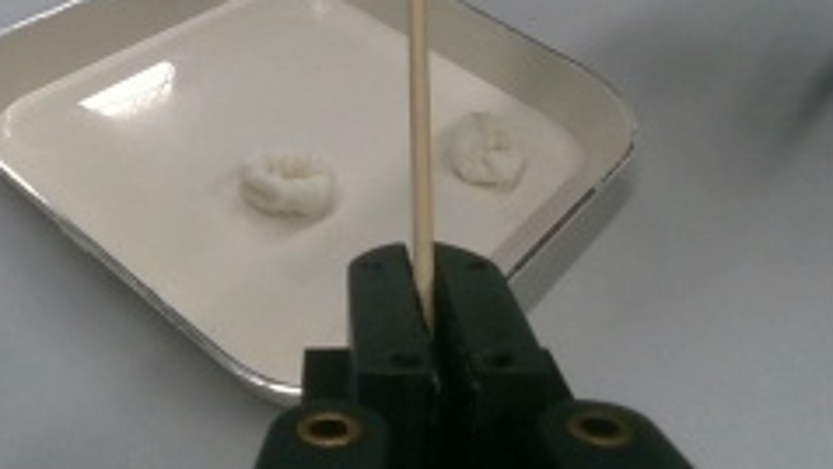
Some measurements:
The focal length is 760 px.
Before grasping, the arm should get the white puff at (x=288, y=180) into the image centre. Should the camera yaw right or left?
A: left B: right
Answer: A
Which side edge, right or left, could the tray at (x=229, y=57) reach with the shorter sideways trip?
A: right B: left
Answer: B
